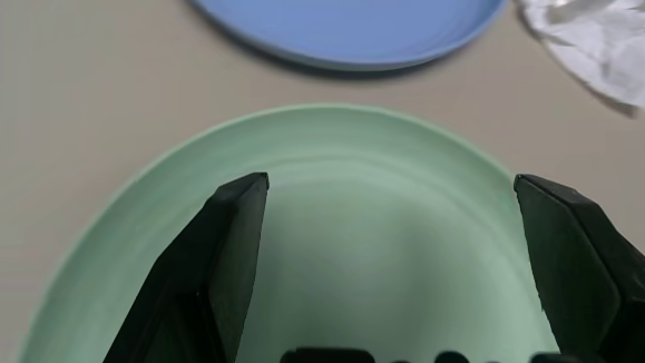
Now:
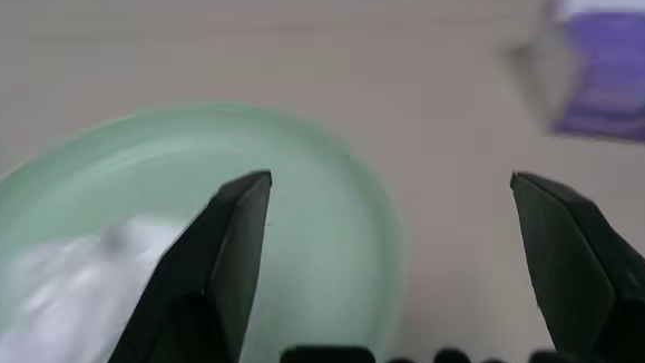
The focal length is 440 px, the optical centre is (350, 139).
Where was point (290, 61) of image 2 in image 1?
out of view
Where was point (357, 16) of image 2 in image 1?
out of view
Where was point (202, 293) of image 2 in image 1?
on the gripper
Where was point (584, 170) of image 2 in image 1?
out of view
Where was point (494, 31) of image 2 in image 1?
out of view
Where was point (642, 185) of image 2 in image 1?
out of view
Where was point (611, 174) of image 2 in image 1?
out of view
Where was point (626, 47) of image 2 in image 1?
out of view
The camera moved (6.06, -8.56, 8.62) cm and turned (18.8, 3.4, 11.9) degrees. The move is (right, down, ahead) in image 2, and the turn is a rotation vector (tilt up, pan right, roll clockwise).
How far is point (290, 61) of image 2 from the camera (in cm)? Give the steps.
In image 1: out of view, so can't triangulate
Estimated depth: about 35.6 cm
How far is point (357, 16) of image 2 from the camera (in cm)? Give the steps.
In image 1: out of view, so can't triangulate
Estimated depth: about 42.7 cm
